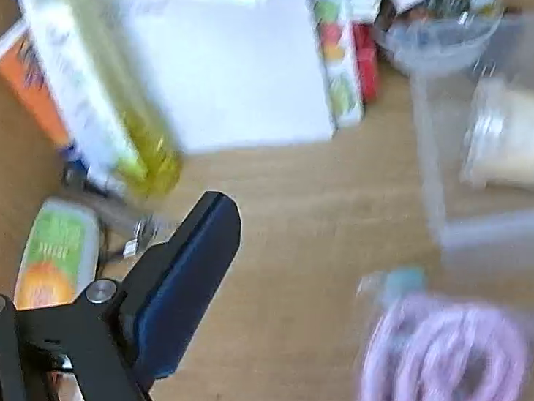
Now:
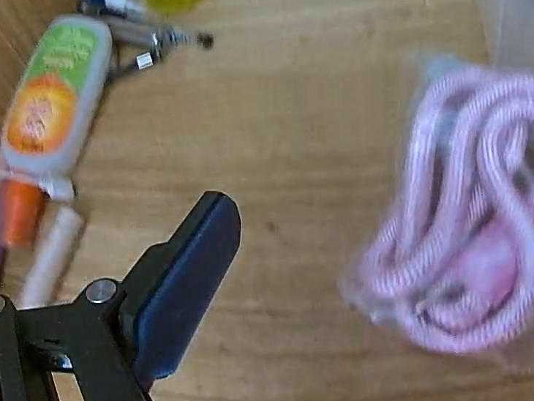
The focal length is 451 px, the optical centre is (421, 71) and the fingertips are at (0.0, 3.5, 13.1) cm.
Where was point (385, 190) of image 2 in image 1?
[350, 386]
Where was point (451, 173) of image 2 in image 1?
[399, 392]
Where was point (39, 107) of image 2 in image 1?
[42, 292]
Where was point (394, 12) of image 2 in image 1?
[355, 205]
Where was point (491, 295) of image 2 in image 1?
out of view
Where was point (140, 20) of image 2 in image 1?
[121, 200]
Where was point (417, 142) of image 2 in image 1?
[371, 362]
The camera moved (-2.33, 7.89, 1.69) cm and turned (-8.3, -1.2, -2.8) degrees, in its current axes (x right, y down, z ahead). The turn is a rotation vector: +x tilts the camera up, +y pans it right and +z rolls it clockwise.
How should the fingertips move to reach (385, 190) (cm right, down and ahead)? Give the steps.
In image 1: (350, 386)
Lens distortion: too large to triangulate
Depth ≈ 19.2 cm
Right of the camera = (x − centre x) × depth / focal length = (385 − 421) × 19.2 / 451 = -1.5 cm
Down from the camera = (y − centre y) × depth / focal length = (190 − 71) × 19.2 / 451 = 5.1 cm
Offset = (right, down, depth) − fingertips = (-1.5, 5.1, 19.2) − (0.0, 3.5, 13.1) = (-1.5, 1.6, 6.1) cm
Would the fingertips close on that exact spot? no
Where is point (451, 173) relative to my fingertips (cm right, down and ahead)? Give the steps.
In image 1: (399, 392)
Lens distortion: too large to triangulate
Depth ≈ 16.4 cm
Right of the camera = (x − centre x) × depth / focal length = (451 − 421) × 16.4 / 451 = 1.1 cm
Down from the camera = (y − centre y) × depth / focal length = (173 − 71) × 16.4 / 451 = 3.7 cm
Offset = (right, down, depth) − fingertips = (1.1, 3.7, 16.4) − (0.0, 3.5, 13.1) = (1.1, 0.2, 3.3) cm
Would the fingertips close on that exact spot? no
